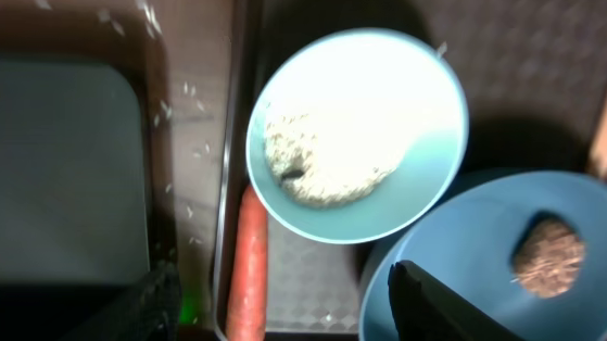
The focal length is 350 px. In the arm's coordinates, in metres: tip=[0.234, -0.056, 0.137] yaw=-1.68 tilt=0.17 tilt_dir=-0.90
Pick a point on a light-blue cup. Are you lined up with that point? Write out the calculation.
Light-blue cup: at (376, 62)
Where the gripper would land: (260, 150)
Gap right in the picture ≈ 0.065 m
Gap up in the picture ≈ 0.047 m
Picture right, in the arm's axes = (cos(yaw), sin(yaw)) = (cos(-1.68), sin(-1.68)) = (-0.109, -0.994)
Picture up, in the arm's axes = (-sin(yaw), cos(yaw)) = (0.994, -0.109)
Move = gap right · picture right + gap up · picture up = 0.065 · (-0.109, -0.994) + 0.047 · (0.994, -0.109) = (0.040, -0.070) m
New position = tip + move = (0.234, -0.056) + (0.040, -0.070) = (0.274, -0.126) m
Distance to move = √(0.040² + (-0.070)²) = 0.081 m
Lined up (within 0.02 m)? 0.081 ≥ 0.02, so no
